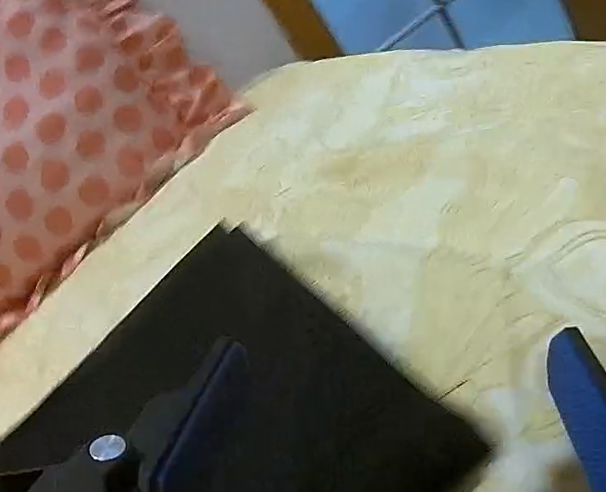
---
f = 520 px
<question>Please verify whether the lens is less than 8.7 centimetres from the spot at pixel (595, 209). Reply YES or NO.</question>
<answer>NO</answer>
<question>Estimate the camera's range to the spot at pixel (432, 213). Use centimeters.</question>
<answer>18.6 centimetres</answer>
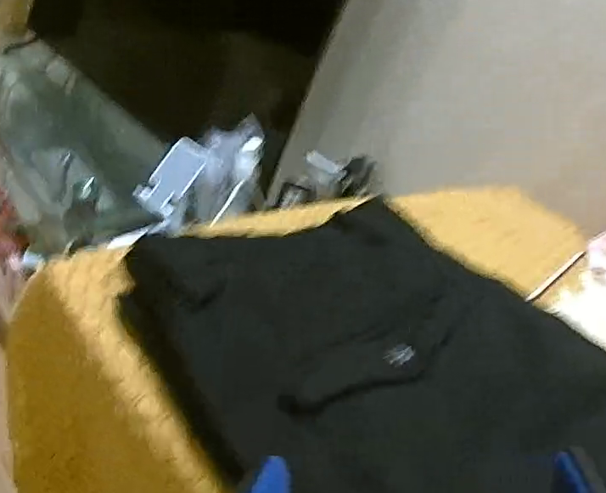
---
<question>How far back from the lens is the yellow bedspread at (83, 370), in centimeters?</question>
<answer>20.2 centimetres</answer>
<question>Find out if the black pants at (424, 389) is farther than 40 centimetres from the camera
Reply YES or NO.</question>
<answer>NO</answer>
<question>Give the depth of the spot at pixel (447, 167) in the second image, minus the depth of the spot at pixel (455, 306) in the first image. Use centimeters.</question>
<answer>59.9 centimetres</answer>
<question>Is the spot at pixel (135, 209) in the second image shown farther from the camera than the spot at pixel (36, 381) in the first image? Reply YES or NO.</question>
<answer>YES</answer>
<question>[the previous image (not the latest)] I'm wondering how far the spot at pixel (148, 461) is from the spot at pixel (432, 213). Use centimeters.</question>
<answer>14.1 centimetres</answer>
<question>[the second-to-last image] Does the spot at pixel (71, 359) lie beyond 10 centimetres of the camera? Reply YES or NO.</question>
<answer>YES</answer>
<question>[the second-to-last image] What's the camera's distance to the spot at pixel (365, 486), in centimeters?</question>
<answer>11.0 centimetres</answer>
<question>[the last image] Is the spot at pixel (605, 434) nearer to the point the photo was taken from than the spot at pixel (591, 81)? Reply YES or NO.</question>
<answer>YES</answer>
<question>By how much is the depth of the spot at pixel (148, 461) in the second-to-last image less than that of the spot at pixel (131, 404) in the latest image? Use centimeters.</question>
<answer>10.7 centimetres</answer>
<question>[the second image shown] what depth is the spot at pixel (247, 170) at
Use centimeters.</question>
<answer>71.6 centimetres</answer>
